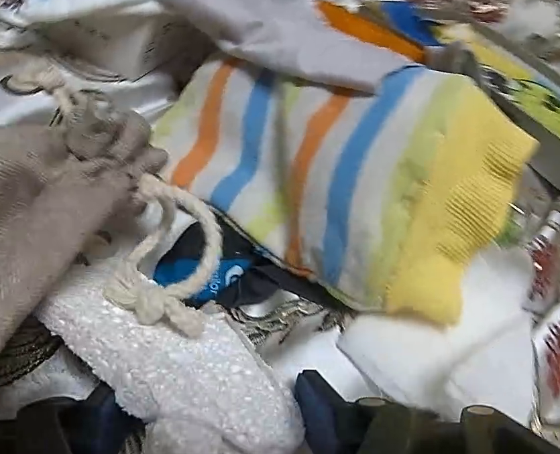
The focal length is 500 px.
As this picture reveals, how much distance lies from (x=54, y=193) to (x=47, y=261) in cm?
2.5

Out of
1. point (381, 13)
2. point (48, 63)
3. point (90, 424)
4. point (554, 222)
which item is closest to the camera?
point (90, 424)

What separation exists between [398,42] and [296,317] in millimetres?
242

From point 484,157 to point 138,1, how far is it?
0.182m

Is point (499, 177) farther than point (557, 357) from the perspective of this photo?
No

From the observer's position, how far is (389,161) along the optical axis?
7.17 inches

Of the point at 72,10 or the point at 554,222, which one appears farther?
the point at 554,222

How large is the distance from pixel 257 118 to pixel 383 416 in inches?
6.80

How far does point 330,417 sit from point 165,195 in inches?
4.10

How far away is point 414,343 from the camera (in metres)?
0.186

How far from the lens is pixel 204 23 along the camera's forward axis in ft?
0.784

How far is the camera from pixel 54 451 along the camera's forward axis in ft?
0.224

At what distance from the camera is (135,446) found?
0.124m

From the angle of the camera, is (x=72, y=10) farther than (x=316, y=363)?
Yes

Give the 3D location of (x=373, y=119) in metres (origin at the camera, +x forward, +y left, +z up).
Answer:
(0.191, -0.037, 0.042)

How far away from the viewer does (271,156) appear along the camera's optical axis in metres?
0.231

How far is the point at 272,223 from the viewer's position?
22.0cm

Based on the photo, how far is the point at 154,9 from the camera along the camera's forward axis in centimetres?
24.0

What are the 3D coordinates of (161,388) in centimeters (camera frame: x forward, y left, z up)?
(11.8, 2.9, -4.0)

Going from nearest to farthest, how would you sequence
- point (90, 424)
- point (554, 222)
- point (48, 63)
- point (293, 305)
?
point (90, 424), point (293, 305), point (48, 63), point (554, 222)

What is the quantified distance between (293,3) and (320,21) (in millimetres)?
20

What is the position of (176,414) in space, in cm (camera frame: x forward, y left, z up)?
(11.5, 2.5, -4.6)

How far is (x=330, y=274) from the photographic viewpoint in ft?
0.638
